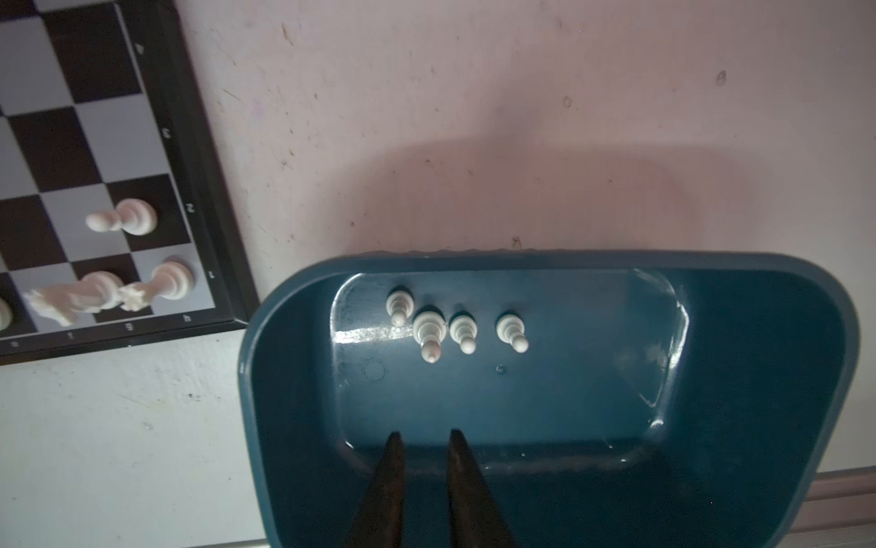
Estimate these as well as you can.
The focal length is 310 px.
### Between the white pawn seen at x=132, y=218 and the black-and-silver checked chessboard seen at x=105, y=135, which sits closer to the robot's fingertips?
The white pawn.

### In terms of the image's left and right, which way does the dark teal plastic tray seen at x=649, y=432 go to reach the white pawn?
Left.

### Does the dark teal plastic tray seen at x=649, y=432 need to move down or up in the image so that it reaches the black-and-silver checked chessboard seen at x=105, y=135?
Up.

